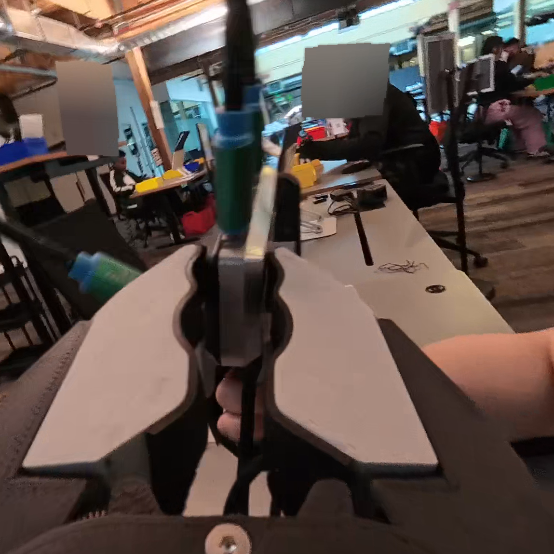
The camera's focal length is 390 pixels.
| pixel 522,125 or the grey metal HDMI switch at 241,308 nearer camera | the grey metal HDMI switch at 241,308 |
| range the long grey table at 404,265 to the grey metal HDMI switch at 241,308 | 0.89 metres |
| the long grey table at 404,265 z-depth | 0.95 metres |
| est. distance pixel 424,431 to pixel 348,314 | 0.03 metres |
